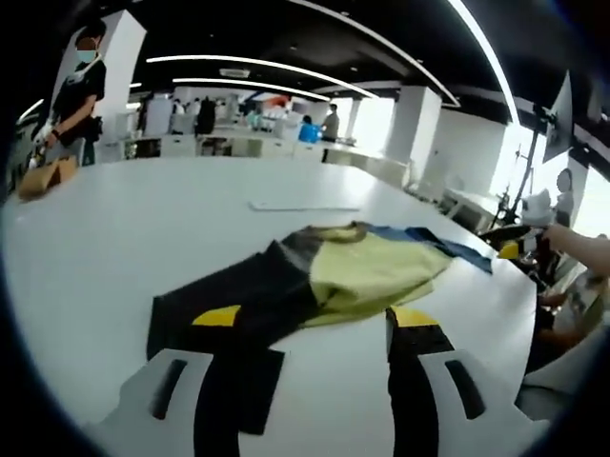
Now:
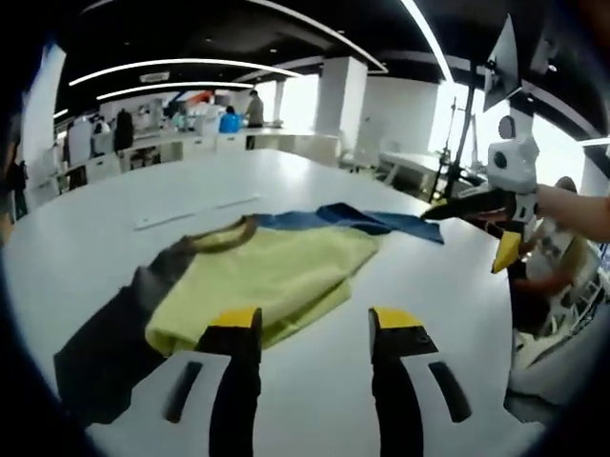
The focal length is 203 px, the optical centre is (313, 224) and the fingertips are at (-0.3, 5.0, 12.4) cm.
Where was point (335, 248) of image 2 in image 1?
[423, 258]
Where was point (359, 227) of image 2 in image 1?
[438, 248]
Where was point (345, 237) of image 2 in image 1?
[429, 252]
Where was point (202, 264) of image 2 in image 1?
[330, 249]
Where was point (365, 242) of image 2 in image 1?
[442, 259]
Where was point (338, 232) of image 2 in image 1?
[424, 248]
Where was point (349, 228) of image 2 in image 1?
[432, 247]
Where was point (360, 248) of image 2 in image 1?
[439, 262]
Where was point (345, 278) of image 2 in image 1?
[428, 279]
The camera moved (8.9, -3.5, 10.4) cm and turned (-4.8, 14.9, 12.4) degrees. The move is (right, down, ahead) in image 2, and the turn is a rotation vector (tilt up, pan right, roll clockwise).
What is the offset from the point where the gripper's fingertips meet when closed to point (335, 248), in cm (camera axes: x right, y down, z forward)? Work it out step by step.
In image 1: (423, 258)
Lens distortion: too large to triangulate
Depth by eye ~ 28.7 cm
Right of the camera = (x - centre x) * depth / focal length = (335 - 313) * 28.7 / 203 = 3.1 cm
Down from the camera = (y - centre y) * depth / focal length = (248 - 224) * 28.7 / 203 = 3.4 cm
From the fingertips = (right, down, depth) - fingertips = (3.1, 3.4, 28.7) - (-0.3, 5.0, 12.4) = (3.4, -1.6, 16.3) cm
Between the fingers? no
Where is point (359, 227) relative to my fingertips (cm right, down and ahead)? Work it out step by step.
In image 1: (438, 248)
Lens distortion: too large to triangulate
Depth by eye ~ 33.8 cm
Right of the camera = (x - centre x) * depth / focal length = (359 - 313) * 33.8 / 203 = 7.7 cm
Down from the camera = (y - centre y) * depth / focal length = (227 - 224) * 33.8 / 203 = 0.5 cm
From the fingertips = (right, down, depth) - fingertips = (7.7, 0.5, 33.8) - (-0.3, 5.0, 12.4) = (8.0, -4.5, 21.4) cm
Between the fingers? no
